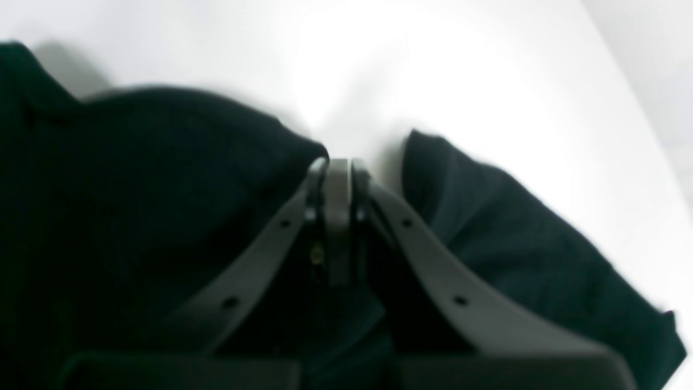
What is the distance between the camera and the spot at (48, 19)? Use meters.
0.140 m.

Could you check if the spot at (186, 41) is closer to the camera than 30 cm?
Yes.

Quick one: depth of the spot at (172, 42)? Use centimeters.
15.8 cm.

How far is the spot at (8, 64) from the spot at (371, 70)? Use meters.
0.181 m.

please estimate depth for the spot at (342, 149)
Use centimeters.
18.6 cm.

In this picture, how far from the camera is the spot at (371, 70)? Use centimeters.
20.4 cm.

